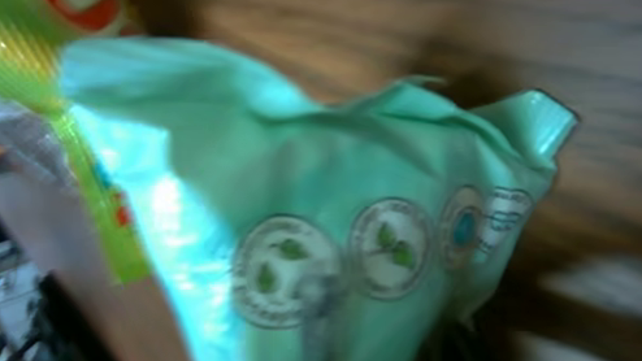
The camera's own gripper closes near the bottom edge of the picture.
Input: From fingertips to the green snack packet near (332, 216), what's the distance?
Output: approx 47 mm
